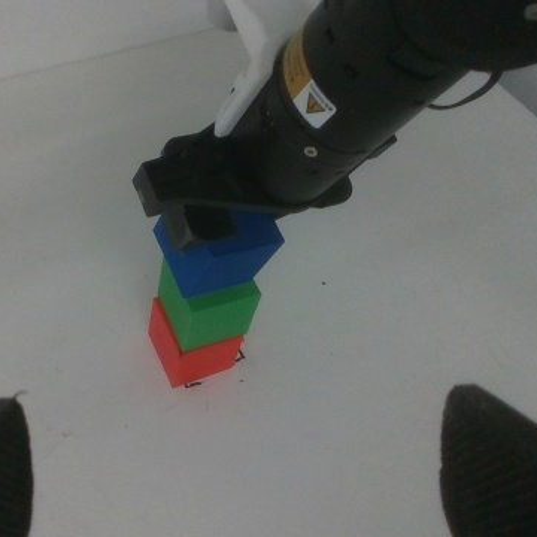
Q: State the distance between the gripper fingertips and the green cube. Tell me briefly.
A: I'd put it at 30.6cm.
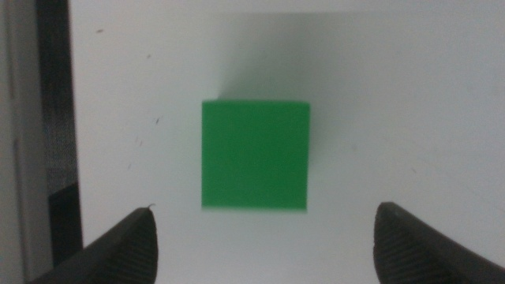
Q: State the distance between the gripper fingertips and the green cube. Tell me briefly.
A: I'd put it at 5.3cm.
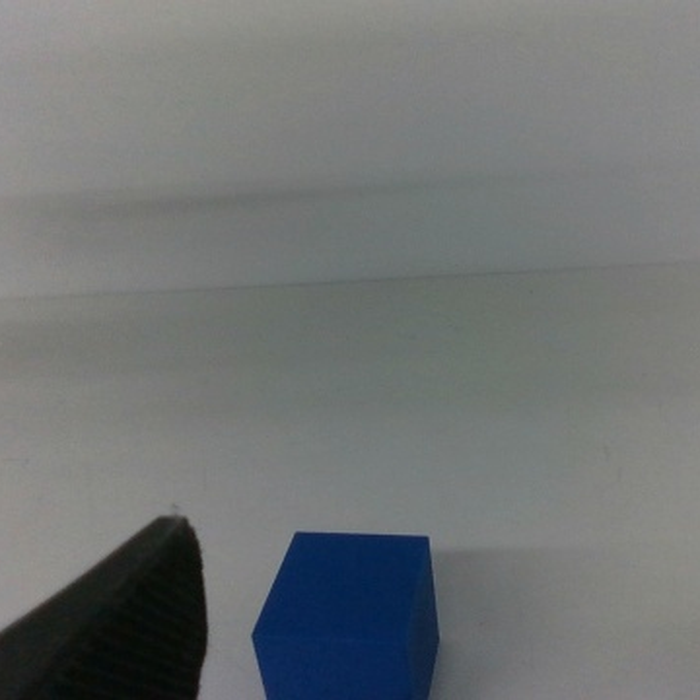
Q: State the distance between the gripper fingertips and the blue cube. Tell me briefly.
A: I'd put it at 16.8cm.
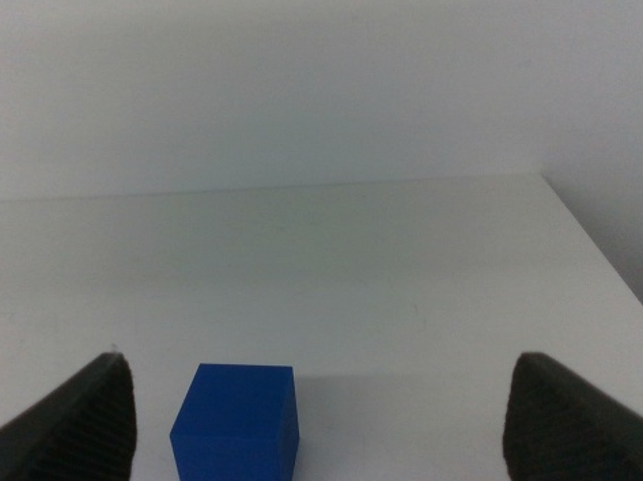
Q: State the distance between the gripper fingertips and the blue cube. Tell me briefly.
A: I'd put it at 17.0cm.
